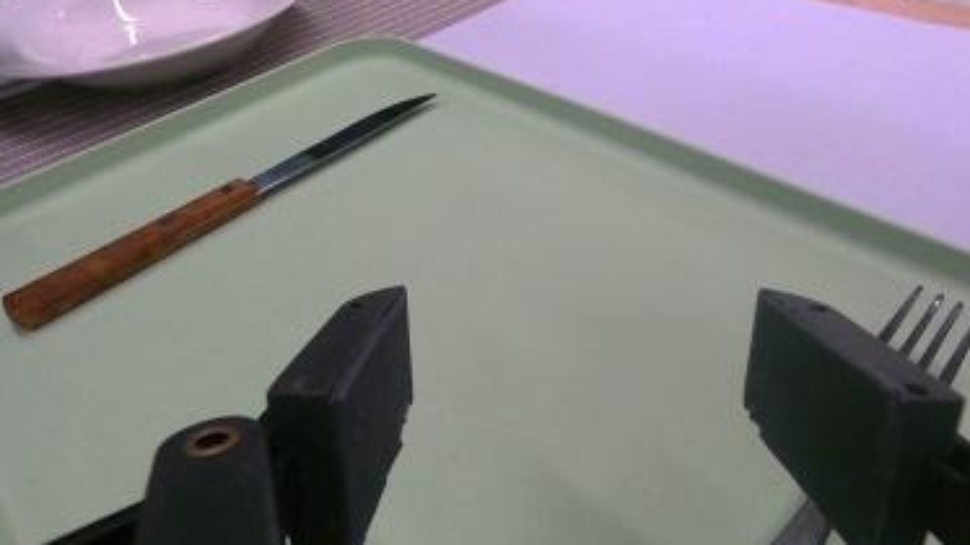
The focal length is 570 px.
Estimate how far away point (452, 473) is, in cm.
15.9
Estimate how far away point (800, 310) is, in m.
0.092
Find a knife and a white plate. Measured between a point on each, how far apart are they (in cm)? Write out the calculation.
Knife: pixel (86, 276), depth: about 21.3 cm
White plate: pixel (102, 37), depth: about 38.3 cm
Offset across the image: about 21.1 cm
Depth offset = 38.3 - 21.3 = 17.0 cm
Total distance = sqrt(offset across the image^2 + depth offset^2) = sqrt(21.1^2 + 17.0^2) = 27.1 cm
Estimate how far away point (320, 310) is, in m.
0.205
